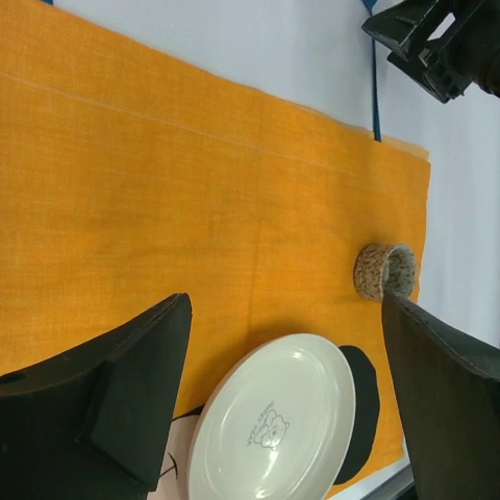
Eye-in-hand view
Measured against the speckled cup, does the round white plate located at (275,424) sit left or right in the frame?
left
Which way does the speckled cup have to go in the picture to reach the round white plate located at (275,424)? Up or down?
down
